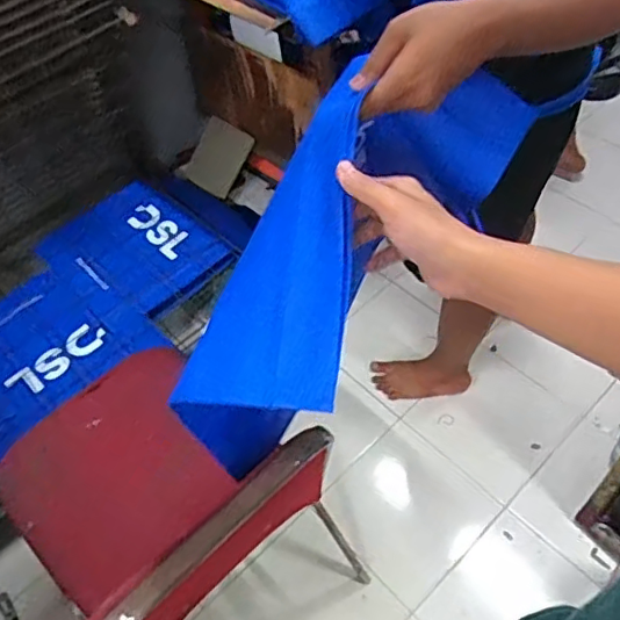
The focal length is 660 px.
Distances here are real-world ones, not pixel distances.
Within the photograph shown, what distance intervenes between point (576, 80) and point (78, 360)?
1.25 m

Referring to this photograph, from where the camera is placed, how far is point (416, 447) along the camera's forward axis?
61.58 inches

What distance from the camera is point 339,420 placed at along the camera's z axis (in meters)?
1.57

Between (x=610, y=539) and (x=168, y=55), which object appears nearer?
(x=610, y=539)

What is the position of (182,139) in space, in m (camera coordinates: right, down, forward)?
(-0.394, -0.528, 1.997)

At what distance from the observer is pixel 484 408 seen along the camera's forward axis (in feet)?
5.14

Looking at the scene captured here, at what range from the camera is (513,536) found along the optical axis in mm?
1441

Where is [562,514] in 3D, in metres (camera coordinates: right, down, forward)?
(0.536, 0.433, 1.439)

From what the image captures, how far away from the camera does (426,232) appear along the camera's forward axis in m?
0.46

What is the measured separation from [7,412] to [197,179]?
3.102 ft

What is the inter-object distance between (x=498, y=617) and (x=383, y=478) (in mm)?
350

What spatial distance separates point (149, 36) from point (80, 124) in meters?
0.32

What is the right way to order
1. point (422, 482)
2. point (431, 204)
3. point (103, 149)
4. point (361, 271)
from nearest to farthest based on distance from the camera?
point (431, 204)
point (361, 271)
point (422, 482)
point (103, 149)

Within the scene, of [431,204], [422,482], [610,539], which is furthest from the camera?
[422,482]

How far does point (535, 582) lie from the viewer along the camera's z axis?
54.69 inches

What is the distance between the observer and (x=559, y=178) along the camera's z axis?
6.686ft

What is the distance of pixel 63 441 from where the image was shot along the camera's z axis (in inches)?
45.18

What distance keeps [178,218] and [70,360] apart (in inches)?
19.87

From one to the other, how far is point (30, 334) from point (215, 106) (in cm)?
87.7

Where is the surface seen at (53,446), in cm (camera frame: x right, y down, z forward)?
(-44.0, 23.3, 114.3)

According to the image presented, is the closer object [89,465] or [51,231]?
[89,465]

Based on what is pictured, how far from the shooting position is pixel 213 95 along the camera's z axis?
1.98 meters

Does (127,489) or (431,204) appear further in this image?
(127,489)
